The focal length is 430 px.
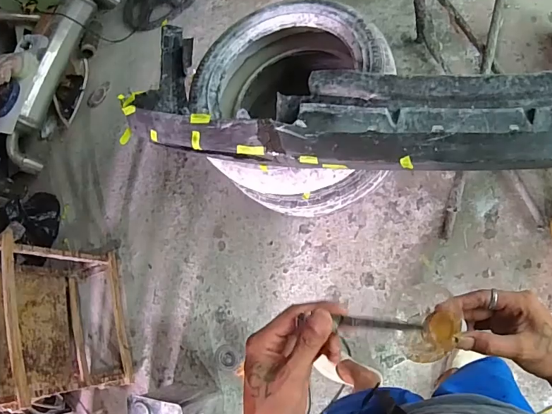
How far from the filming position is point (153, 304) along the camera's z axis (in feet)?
5.606

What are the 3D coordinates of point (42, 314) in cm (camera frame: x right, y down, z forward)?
(-102.9, 40.3, 163.4)

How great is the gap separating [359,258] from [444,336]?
3.664 feet

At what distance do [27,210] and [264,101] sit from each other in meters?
1.280

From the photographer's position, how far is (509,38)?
1.490 m

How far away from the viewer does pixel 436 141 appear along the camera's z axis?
2.502ft

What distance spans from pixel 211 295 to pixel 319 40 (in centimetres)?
99.5

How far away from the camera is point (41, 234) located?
1.907 meters

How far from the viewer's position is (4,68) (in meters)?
1.730

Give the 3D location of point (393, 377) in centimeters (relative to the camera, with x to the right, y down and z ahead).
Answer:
(37.9, 56.4, 131.9)

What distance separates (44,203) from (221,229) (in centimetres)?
106.9

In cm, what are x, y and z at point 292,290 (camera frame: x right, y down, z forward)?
(5.6, 29.5, 151.2)

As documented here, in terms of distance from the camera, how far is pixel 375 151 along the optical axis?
79.5 centimetres

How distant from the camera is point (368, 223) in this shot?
146.3cm

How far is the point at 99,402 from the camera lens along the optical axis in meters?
1.763

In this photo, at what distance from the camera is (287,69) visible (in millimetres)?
1670
